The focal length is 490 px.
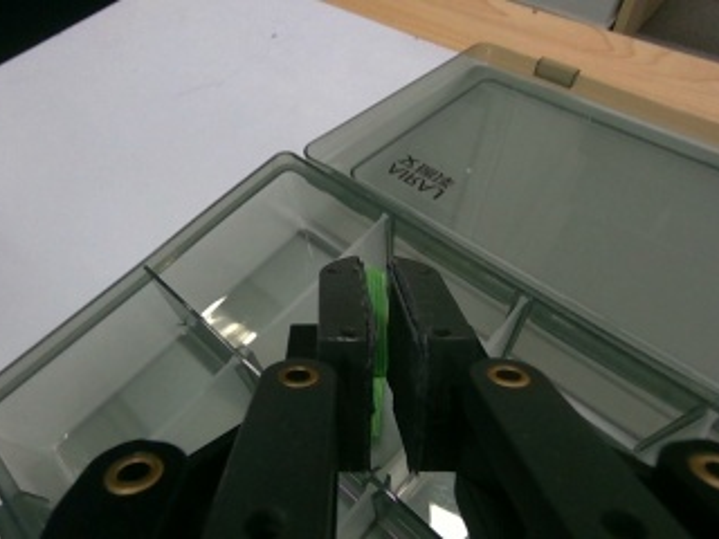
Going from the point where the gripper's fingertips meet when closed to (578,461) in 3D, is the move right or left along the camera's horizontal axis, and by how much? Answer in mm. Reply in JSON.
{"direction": "right", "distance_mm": 21}

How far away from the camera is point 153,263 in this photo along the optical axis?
5.97 inches

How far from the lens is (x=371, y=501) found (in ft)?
0.314

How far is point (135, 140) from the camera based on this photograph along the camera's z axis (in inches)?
9.88

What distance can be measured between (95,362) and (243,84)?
180mm

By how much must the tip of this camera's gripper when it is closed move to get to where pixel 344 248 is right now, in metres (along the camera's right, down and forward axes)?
(-0.009, -0.015, 0.088)

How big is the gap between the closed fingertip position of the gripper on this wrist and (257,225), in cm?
8.2

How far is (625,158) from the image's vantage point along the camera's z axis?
21.5 centimetres

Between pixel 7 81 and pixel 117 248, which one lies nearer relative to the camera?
pixel 117 248

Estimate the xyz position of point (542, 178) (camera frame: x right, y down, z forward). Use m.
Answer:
(0.078, -0.039, 0.212)

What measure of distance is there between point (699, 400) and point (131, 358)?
16.6cm

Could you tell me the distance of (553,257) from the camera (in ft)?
0.620

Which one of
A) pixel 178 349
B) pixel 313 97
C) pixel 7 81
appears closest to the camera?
pixel 178 349

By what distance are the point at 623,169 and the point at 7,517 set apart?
0.244 m

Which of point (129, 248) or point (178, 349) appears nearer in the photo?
point (178, 349)

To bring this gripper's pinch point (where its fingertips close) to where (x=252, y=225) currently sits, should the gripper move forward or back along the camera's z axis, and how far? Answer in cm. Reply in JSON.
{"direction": "forward", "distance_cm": 6.5}

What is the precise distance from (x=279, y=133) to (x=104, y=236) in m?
0.097

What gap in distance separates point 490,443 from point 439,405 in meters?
0.015

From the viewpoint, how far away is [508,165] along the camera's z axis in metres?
0.216

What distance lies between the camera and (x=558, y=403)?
6.4cm

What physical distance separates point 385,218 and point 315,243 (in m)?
0.054

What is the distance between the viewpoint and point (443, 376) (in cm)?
7.5

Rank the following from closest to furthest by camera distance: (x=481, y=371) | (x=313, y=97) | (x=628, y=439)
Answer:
(x=481, y=371) < (x=628, y=439) < (x=313, y=97)

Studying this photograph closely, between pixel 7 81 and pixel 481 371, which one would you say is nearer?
pixel 481 371

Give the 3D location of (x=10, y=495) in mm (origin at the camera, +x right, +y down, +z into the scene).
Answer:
(-87, 56, 116)

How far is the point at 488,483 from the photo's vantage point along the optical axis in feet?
0.217

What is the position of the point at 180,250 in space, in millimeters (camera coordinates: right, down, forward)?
(-58, -6, 157)
